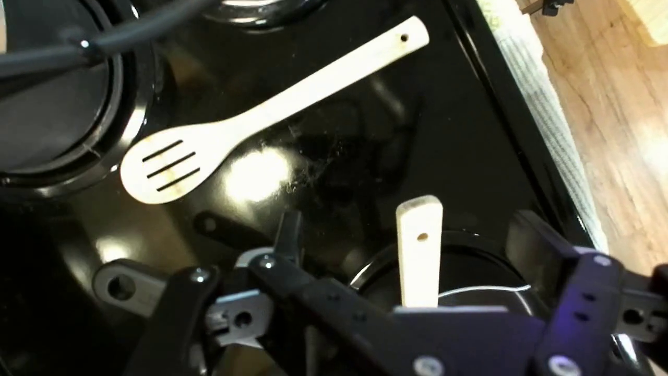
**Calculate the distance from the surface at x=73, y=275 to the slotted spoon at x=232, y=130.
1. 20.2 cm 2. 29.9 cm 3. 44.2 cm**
1.

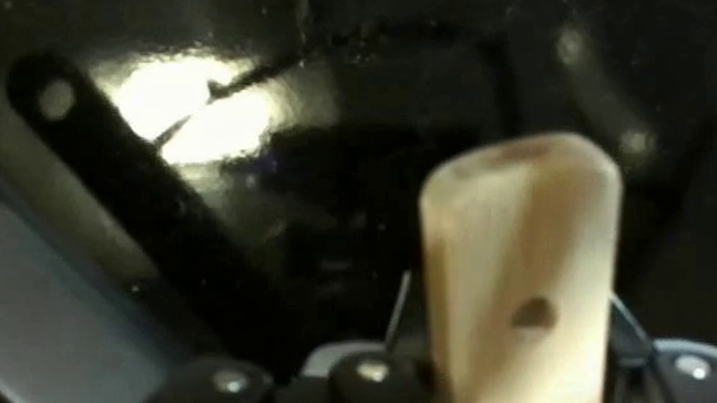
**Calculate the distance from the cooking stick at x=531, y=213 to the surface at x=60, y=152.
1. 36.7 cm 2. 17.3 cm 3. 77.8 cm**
2.

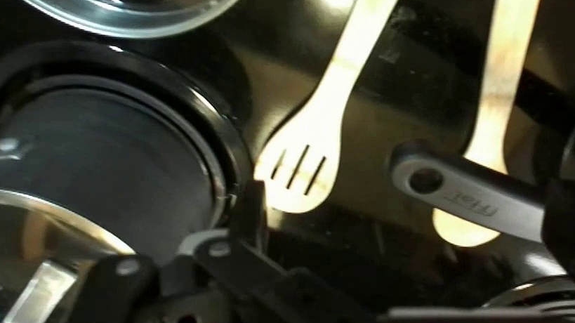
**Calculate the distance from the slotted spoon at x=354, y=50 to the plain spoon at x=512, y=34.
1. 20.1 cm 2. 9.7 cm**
2.

